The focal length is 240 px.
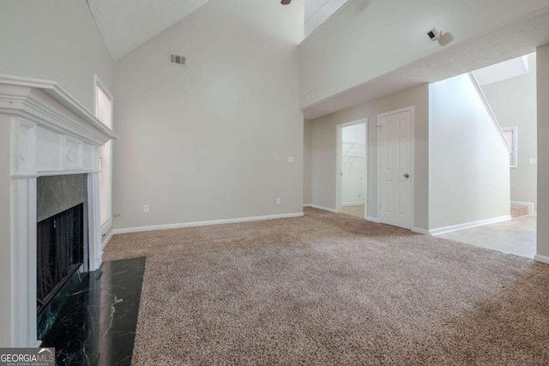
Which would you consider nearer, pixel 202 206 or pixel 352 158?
pixel 202 206

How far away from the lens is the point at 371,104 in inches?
178

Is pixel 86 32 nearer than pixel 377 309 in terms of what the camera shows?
No

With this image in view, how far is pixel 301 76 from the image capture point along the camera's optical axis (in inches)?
193

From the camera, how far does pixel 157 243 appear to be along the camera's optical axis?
10.4 ft

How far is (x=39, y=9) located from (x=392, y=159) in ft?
14.6

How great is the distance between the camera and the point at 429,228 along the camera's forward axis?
3.56m

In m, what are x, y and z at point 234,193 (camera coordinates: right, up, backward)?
(-0.74, -0.19, -4.42)

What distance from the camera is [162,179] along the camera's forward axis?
12.7ft

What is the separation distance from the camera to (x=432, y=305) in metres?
1.70

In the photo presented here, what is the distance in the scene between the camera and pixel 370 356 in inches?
48.3

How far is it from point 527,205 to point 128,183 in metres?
8.29

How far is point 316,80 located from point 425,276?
12.2ft

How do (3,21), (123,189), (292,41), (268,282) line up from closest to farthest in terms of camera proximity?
1. (3,21)
2. (268,282)
3. (123,189)
4. (292,41)

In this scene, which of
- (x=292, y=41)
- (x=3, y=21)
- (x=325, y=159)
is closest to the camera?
(x=3, y=21)

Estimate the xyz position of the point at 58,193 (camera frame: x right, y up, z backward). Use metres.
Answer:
(-1.44, -0.07, -1.58)

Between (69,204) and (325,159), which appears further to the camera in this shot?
(325,159)

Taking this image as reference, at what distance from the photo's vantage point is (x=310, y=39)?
461 cm

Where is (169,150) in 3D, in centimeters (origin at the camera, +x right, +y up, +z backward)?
(-172, 53, -389)

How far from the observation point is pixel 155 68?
375 cm

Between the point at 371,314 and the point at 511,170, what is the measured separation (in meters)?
6.74

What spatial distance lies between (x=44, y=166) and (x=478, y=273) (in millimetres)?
3470

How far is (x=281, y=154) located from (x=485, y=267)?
3.47 m
